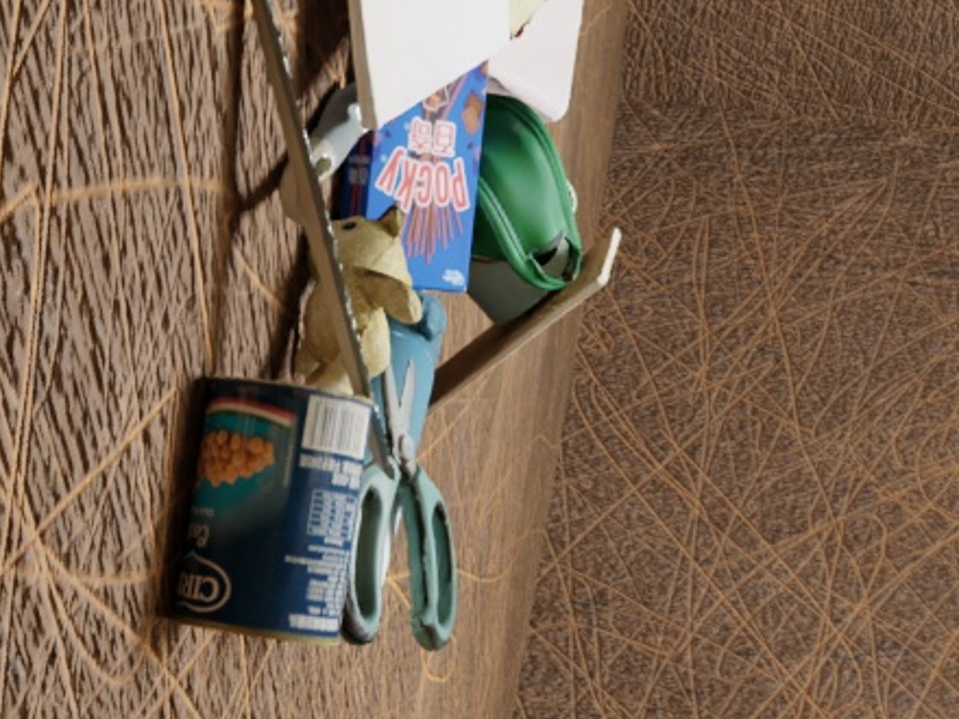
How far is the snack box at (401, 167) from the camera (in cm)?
116.4
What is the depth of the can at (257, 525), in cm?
88.7
